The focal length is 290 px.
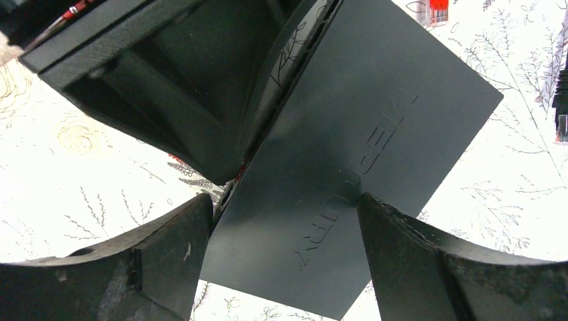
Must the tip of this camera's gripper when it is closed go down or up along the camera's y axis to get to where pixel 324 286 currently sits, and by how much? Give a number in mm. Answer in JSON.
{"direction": "down", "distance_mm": 52}

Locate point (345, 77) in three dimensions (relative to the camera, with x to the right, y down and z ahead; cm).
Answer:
(2.6, -3.8, 12.9)

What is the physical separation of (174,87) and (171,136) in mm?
25

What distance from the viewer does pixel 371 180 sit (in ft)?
0.486

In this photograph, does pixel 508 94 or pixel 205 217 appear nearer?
pixel 205 217

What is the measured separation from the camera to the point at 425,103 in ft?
0.458

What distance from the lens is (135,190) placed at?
15.2 cm

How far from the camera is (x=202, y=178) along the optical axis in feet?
0.514

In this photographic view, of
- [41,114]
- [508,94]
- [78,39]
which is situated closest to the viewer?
[78,39]

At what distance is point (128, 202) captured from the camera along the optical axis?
0.153m

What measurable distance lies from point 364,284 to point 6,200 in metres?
0.194

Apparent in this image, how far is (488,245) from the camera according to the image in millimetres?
219

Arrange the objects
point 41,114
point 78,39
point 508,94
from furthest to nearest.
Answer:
1. point 508,94
2. point 41,114
3. point 78,39

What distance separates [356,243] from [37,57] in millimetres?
151

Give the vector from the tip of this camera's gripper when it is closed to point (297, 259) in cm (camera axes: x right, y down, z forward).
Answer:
(0.6, 3.4, 0.7)

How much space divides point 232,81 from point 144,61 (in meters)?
0.028

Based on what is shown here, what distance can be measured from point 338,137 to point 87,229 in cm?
14.0

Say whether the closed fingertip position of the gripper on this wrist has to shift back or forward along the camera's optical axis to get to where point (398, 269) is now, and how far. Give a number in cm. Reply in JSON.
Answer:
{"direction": "back", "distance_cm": 5.4}

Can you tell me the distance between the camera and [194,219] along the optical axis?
0.119 metres

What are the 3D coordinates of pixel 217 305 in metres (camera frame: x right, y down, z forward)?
(-0.045, 0.093, 0.188)

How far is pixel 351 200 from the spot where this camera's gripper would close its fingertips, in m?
0.034

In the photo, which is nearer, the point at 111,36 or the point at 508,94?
the point at 111,36

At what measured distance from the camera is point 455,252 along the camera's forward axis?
7.2 centimetres

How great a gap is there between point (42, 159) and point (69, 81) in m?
0.090

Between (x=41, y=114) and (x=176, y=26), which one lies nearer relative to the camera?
(x=176, y=26)

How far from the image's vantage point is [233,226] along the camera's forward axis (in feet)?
0.467

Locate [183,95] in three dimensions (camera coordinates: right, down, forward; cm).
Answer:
(-3.4, -2.3, 9.5)
